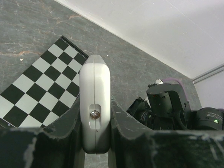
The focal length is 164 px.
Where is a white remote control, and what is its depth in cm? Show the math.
Location: (95, 81)
Opposite edges: (79, 104), (110, 104)
Size in pixels = 110 − 79 = 31 px
True size ≈ 1.7 cm
Depth = focal length × true size / size in pixels = 164 × 1.7 / 31 = 9.0 cm
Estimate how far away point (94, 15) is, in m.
0.714
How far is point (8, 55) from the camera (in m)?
0.428
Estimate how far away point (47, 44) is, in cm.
51.3
